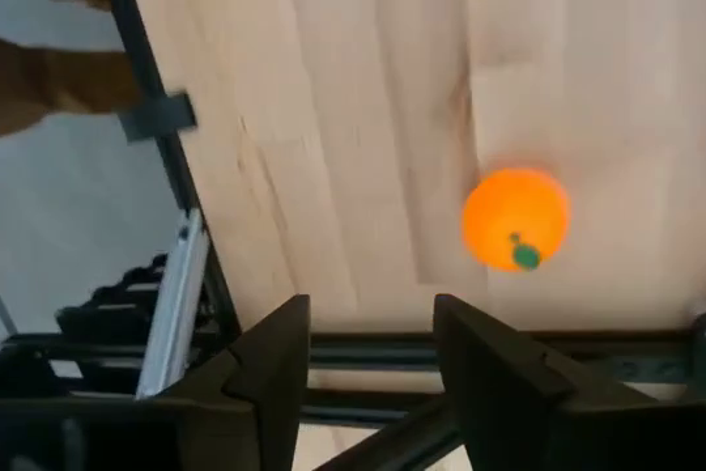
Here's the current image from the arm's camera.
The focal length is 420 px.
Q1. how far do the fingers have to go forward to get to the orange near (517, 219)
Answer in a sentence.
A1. Moving straight along its axis, the tool tip reaches the level of the orange near (517, 219) after 4.0 in.

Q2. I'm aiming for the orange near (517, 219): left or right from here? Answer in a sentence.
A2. The side of the gripper that the orange near (517, 219) is on is the right.

